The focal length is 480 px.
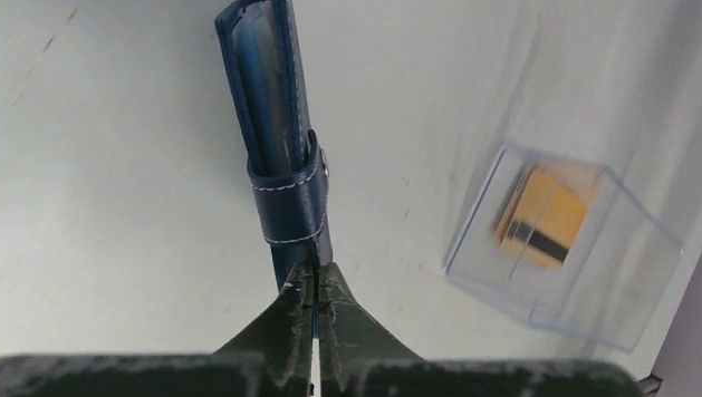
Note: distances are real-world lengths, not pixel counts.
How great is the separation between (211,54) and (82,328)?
11.4cm

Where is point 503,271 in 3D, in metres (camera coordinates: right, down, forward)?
(0.110, 0.053, 0.352)

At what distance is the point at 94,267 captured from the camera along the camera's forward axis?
0.17 meters

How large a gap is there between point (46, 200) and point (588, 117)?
349 millimetres

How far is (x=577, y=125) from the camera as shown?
13.94 inches

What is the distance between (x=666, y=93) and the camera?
1.420 feet

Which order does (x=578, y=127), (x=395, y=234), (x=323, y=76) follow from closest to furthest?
(x=323, y=76) → (x=395, y=234) → (x=578, y=127)

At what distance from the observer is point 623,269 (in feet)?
1.63

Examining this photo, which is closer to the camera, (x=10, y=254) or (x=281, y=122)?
(x=281, y=122)

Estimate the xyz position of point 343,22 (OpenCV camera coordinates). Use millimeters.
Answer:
(-4, -75, 207)

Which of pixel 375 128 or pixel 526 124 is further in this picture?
pixel 526 124

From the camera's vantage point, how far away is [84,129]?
0.15 metres

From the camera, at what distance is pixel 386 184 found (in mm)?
252

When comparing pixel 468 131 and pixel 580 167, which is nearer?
pixel 468 131

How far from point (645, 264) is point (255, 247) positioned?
0.49 m

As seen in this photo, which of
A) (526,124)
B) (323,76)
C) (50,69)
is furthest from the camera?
(526,124)

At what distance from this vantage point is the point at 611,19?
340 mm

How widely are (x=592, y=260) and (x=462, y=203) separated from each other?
21.7cm

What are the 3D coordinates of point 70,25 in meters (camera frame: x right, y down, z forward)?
(-0.087, -0.054, 0.145)

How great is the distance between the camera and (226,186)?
0.19 meters

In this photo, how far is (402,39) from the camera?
0.752ft

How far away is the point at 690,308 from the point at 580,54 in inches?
21.98

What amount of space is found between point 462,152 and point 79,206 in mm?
201
